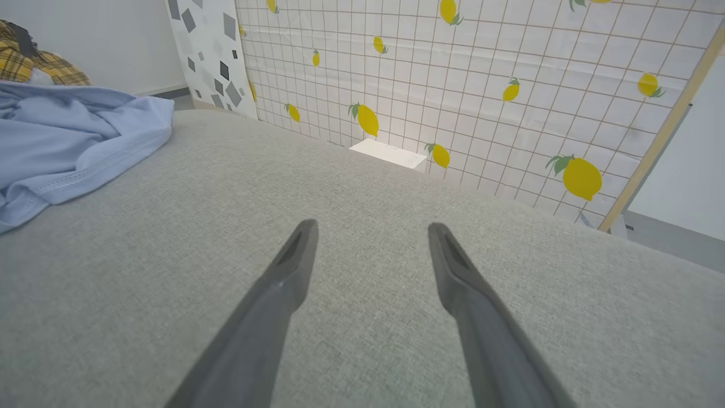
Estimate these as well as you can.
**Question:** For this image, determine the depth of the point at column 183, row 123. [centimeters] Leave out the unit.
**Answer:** 39.6

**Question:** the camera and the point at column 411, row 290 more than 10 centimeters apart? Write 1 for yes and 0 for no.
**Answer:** 1

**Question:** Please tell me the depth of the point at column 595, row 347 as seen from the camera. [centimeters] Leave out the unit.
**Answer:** 13.7

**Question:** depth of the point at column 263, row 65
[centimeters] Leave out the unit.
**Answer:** 104.5

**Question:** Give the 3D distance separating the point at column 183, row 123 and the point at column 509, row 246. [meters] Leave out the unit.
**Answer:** 0.440

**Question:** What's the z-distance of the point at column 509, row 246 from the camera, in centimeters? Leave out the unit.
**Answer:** 20.1

